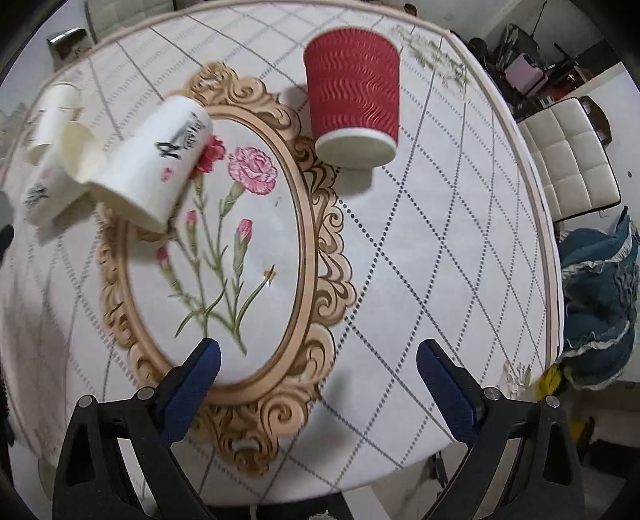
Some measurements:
**Along the viewing direction, how far away is the spot at pixel (256,478)?**
About 6.0 inches.

**Along the viewing direction, how far away is the red cup @ (354,94)?**
About 5.2 inches.

**Along the viewing direction, how far away is the spot at pixel (318,193)?**
About 7.2 inches.

**Along the viewing direction, how far away is the spot at pixel (335,192)?**
About 7.4 inches.

